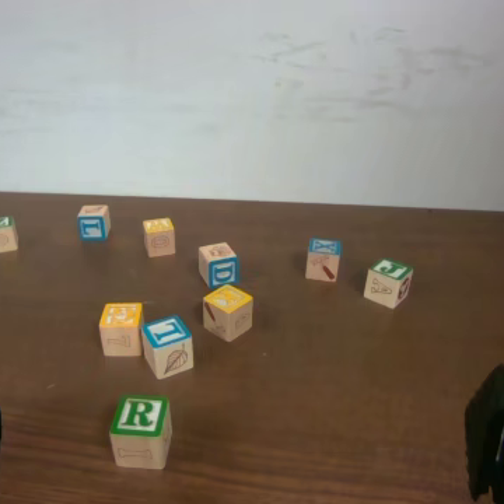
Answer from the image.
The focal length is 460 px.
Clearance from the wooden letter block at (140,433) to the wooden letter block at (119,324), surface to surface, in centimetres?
7
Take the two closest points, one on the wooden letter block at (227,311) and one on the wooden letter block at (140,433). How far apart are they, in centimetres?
10
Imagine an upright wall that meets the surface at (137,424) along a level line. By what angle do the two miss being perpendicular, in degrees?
3
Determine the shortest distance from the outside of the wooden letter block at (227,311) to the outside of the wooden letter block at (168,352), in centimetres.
3
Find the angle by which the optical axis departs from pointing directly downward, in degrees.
60
